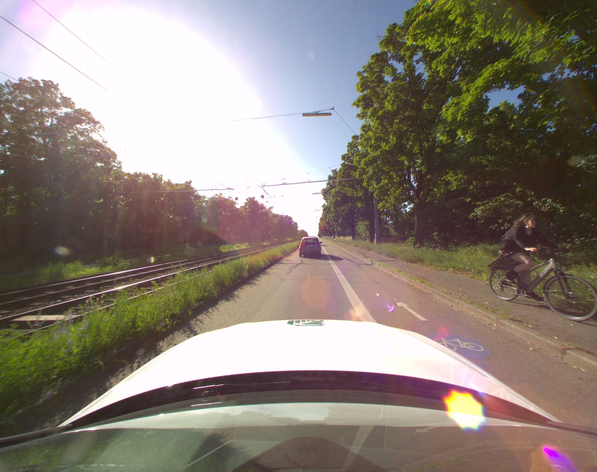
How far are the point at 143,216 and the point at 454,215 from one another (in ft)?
120

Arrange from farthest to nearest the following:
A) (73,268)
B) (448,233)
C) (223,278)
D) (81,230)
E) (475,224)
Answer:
(81,230)
(448,233)
(475,224)
(73,268)
(223,278)

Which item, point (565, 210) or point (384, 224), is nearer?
point (565, 210)

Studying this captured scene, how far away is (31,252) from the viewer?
20.0 metres

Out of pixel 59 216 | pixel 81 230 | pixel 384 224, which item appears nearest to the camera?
pixel 59 216

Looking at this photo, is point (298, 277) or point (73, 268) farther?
point (73, 268)

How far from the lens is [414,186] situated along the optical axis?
1379 centimetres

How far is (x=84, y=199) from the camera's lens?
21989mm

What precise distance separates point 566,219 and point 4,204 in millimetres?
37862

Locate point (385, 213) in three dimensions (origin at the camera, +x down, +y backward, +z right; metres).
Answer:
(-3.30, -34.58, 12.84)

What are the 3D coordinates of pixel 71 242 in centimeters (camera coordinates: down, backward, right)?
(77, -2297, -2382)

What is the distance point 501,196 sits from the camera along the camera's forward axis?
41.8 feet

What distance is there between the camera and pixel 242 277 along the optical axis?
25.9 feet

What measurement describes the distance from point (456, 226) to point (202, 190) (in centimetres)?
2420

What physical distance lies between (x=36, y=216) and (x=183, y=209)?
513 inches

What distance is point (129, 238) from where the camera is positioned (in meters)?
29.8

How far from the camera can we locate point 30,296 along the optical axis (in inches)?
283

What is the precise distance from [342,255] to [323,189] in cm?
2401

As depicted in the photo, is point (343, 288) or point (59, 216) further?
point (59, 216)

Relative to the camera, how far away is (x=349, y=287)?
21.7ft

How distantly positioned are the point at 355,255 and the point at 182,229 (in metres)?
33.1

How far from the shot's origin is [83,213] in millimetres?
20991

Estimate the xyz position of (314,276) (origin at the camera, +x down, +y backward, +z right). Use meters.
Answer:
(1.57, -8.55, 0.45)
